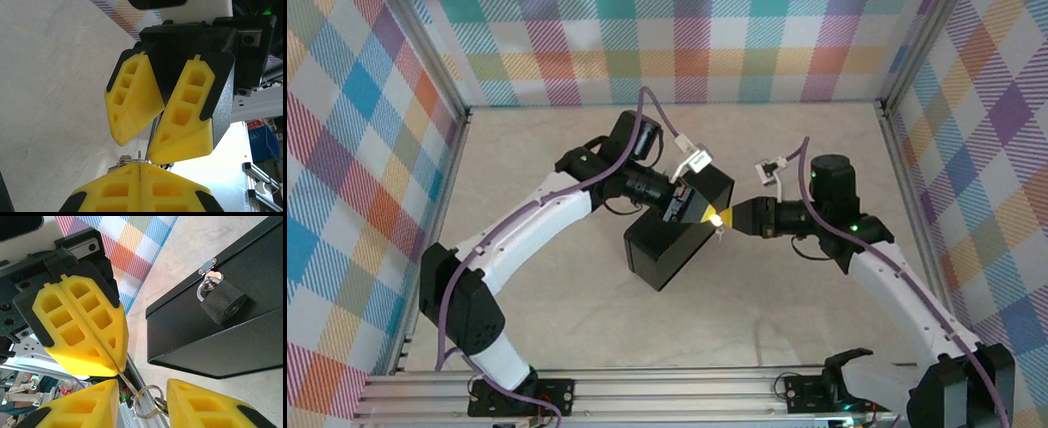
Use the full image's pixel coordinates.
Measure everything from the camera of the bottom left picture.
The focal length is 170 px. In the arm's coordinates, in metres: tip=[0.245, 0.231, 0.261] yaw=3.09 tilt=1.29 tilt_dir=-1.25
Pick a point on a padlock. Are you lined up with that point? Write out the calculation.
Padlock: pixel (221, 302)
Spot straight below the gripper: (225, 407)
Offset right in the image ~ 0.033 m (measured in the arm's xy plane; from this camera angle, the point appears left of the landing spot)
Offset up in the image ~ 0.075 m
Image right, in the arm's axes = (cos(yaw), sin(yaw)) = (cos(3.09), sin(3.09)) = (-0.999, 0.052)
Image up, in the arm's axes = (-sin(yaw), cos(yaw)) = (-0.052, -0.999)
Move = offset right * image right + offset up * image up = 0.033 * (-0.999, 0.052) + 0.075 * (-0.052, -0.999) = (-0.037, -0.073) m
New position = tip + move = (0.245, 0.231) + (-0.037, -0.073) = (0.208, 0.158) m
Distance to move = sqrt((-0.037)**2 + (-0.073)**2) = 0.082 m
Lined up (within 0.02 m)? 0.082 >= 0.02, so no
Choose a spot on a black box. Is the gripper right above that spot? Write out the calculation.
Black box: pixel (185, 331)
Spot straight below the gripper: (225, 407)
Offset right in the image ~ -0.018 m
Offset up in the image ~ 0.079 m
Image right, in the arm's axes = (cos(yaw), sin(yaw)) = (cos(3.09), sin(3.09)) = (-0.999, 0.052)
Image up, in the arm's axes = (-sin(yaw), cos(yaw)) = (-0.052, -0.999)
Move = offset right * image right + offset up * image up = -0.018 * (-0.999, 0.052) + 0.079 * (-0.052, -0.999) = (0.014, -0.080) m
New position = tip + move = (0.245, 0.231) + (0.014, -0.080) = (0.259, 0.151) m
Distance to move = sqrt(0.014**2 + (-0.080)**2) = 0.081 m
Lined up (within 0.02 m)? 0.081 >= 0.02, so no
